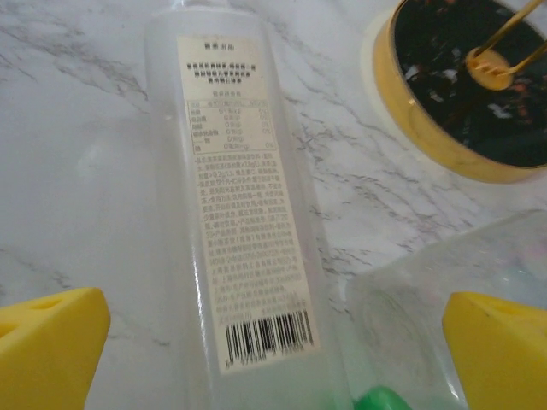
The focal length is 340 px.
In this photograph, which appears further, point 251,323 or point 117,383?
point 117,383

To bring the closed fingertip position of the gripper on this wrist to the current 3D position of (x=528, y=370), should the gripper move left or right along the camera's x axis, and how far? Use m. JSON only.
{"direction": "right", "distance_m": 0.050}

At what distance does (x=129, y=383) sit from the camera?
140 millimetres

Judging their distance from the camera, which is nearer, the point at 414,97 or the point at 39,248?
the point at 39,248

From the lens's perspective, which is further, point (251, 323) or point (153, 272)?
point (153, 272)

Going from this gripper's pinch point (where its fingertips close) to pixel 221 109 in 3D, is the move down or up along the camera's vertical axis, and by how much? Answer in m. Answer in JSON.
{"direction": "up", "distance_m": 0.066}

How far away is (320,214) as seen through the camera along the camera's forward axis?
186 mm

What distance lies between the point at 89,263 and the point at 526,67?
30.6 cm

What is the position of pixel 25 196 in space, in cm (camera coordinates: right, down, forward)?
(-11.5, -0.4, 15.4)

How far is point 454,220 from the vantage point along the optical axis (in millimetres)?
205

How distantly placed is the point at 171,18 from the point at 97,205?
0.091 m

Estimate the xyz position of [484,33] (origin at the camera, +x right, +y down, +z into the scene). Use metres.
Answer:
(0.153, -0.123, 0.239)

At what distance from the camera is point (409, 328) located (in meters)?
0.149

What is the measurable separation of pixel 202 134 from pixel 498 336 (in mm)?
106

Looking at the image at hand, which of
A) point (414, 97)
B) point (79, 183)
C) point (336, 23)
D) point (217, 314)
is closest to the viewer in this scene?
point (217, 314)

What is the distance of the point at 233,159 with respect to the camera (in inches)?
4.86

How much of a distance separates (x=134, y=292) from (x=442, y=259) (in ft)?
0.487

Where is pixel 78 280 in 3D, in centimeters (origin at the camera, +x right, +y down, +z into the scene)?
(-8.7, 3.4, 14.8)

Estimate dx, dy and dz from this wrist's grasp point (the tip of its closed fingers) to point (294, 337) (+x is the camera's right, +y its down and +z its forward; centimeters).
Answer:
(0.6, 1.5, 1.5)

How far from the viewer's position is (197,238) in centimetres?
11.3

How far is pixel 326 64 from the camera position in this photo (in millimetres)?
223

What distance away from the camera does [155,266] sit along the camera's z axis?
6.19 inches

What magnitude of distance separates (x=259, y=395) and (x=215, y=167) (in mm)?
76

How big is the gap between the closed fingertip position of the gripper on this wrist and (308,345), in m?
0.026

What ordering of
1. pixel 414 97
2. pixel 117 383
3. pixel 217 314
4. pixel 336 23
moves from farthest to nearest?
pixel 336 23, pixel 414 97, pixel 117 383, pixel 217 314

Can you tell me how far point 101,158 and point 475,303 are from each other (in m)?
0.168

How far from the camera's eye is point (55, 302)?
0.268 ft
